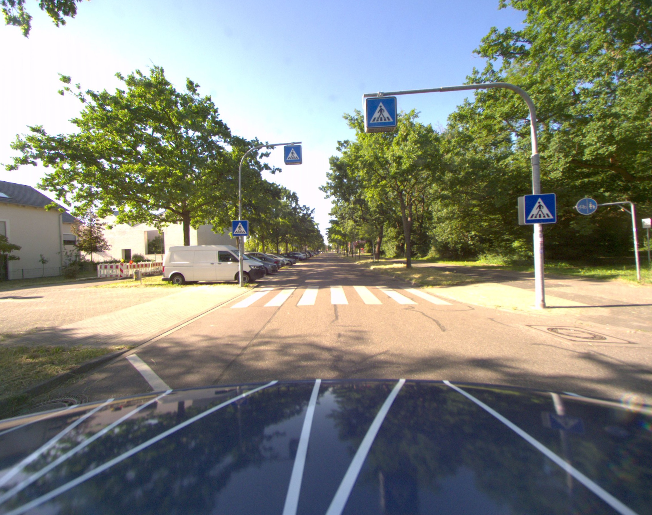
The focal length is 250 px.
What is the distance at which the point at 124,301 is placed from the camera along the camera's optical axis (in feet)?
30.0

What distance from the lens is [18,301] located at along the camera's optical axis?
977 centimetres

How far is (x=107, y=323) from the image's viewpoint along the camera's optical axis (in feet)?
20.8

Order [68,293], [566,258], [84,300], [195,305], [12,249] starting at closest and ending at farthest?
[195,305], [84,300], [68,293], [566,258], [12,249]

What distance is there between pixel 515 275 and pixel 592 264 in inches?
342

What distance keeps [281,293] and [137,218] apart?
50.4 ft

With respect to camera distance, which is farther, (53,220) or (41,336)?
(53,220)

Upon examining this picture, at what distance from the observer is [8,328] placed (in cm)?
598

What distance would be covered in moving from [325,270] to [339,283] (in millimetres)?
8354

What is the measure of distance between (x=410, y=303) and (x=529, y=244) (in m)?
16.6

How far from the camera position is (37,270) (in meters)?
23.1

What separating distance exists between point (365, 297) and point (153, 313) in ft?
22.5

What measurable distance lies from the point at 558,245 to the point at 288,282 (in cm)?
1750

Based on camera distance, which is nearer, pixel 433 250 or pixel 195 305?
pixel 195 305

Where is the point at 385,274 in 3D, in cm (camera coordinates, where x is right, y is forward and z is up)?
(413, 1755, -118)

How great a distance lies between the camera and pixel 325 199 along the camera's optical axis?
33452 mm

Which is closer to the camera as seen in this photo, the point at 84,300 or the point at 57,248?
the point at 84,300

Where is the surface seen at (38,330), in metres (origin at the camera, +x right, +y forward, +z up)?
(-6.99, 5.84, -1.78)

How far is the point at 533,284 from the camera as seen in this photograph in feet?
34.2

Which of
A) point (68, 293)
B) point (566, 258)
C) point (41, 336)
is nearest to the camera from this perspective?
point (41, 336)

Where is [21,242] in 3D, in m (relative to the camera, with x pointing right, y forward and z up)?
(-28.07, 22.06, 1.41)

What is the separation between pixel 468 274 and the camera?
14780mm

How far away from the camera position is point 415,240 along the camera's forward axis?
37.2m
